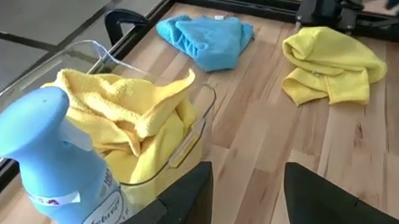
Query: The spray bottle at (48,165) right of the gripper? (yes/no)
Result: no
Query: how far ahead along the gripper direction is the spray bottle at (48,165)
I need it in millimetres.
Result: 69 millimetres
